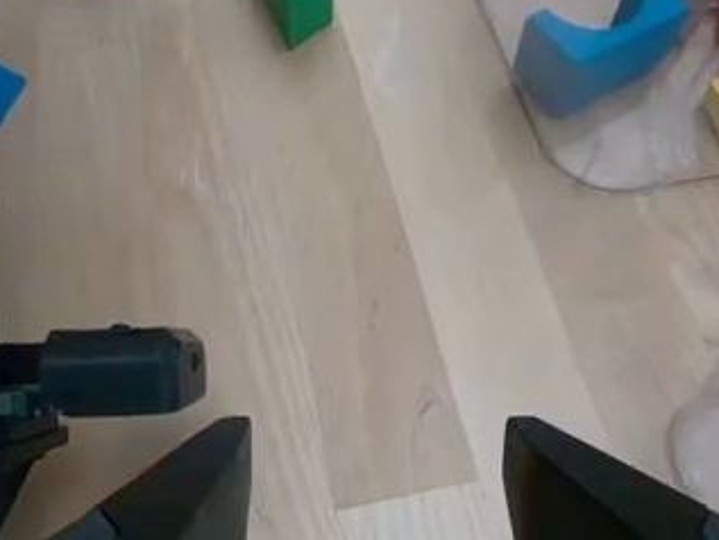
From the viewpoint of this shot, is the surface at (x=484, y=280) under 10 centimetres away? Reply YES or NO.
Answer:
NO
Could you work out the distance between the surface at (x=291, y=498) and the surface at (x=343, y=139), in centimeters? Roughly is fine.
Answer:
15
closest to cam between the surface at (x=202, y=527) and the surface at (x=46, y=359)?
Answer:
surface at (x=202, y=527)
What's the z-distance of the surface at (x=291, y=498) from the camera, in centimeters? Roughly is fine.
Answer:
23
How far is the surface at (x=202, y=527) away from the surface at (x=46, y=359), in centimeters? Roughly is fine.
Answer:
12
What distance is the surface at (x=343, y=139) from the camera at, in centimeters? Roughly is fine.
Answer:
31
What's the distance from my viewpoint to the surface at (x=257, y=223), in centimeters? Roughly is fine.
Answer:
28
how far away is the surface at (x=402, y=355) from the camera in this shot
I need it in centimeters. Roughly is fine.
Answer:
26
